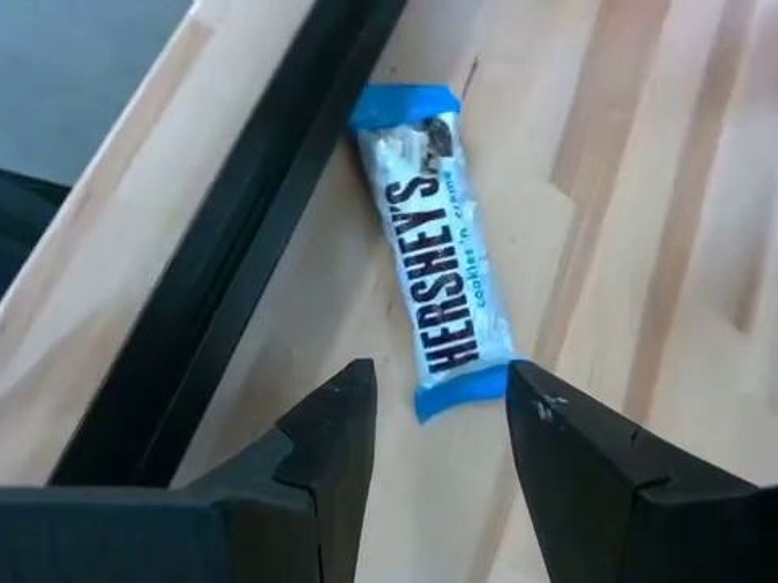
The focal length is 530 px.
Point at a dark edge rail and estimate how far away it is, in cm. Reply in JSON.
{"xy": [130, 439], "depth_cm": 10.0}
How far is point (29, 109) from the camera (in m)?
0.838
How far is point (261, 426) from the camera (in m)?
0.128
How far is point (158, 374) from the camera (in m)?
0.104
